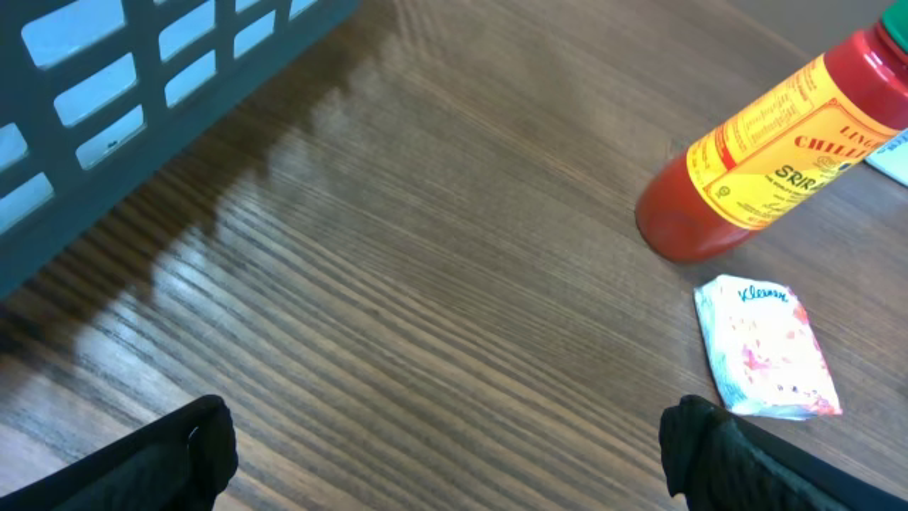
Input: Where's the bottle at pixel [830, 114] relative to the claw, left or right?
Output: right
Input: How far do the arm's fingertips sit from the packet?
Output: about 21.5 cm
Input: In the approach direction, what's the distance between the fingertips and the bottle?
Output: about 12.8 cm
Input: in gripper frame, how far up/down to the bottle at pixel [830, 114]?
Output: up 4.2 cm
